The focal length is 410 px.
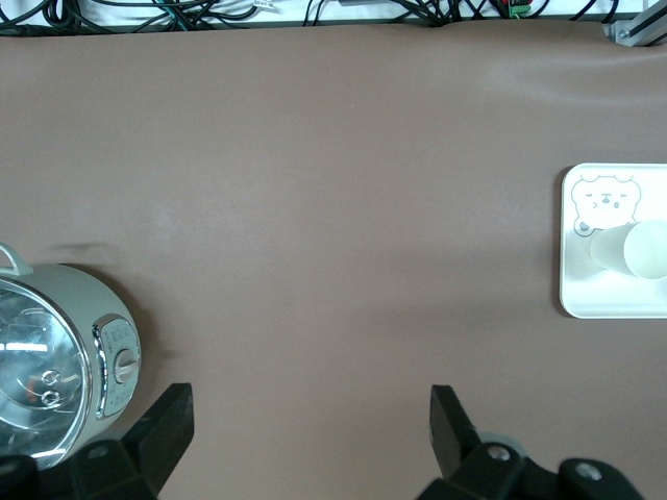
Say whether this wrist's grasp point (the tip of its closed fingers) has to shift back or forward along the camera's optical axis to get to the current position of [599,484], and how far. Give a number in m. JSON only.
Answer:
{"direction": "back", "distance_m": 0.074}

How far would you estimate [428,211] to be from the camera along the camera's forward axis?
57.5 cm

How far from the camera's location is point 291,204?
57.0 centimetres

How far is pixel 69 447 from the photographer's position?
442 millimetres

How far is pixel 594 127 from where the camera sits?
577mm

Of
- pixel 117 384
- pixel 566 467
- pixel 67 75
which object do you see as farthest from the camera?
pixel 67 75

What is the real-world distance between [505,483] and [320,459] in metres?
0.547

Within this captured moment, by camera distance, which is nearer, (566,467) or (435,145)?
(566,467)

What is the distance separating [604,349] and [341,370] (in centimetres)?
38.6

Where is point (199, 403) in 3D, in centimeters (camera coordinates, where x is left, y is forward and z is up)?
(19.6, 57.4, -21.3)

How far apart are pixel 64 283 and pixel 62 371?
11.7cm

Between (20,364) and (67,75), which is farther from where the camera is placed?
(67,75)

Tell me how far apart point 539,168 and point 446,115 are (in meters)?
0.154

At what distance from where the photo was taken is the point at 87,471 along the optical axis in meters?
0.097

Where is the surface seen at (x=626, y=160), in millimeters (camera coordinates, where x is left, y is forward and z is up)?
(-420, 579, 135)

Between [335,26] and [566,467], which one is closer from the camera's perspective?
[566,467]

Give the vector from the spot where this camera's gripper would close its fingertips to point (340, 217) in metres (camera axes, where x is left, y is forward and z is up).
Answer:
(-0.015, 0.408, 0.115)

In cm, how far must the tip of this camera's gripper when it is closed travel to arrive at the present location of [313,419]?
44.9

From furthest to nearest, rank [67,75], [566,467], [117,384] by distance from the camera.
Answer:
[67,75] > [117,384] > [566,467]

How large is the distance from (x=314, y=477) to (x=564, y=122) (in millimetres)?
626

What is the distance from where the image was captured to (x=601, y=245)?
0.554m

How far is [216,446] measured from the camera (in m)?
0.575

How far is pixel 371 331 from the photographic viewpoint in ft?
1.891

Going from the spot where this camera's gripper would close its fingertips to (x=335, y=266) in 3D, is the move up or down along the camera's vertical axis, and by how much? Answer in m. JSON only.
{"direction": "up", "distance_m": 0.046}

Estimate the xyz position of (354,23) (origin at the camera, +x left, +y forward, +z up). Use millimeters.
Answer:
(-26, 574, 331)

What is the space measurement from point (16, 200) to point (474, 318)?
0.669 meters

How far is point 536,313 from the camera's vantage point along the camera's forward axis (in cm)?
58.1
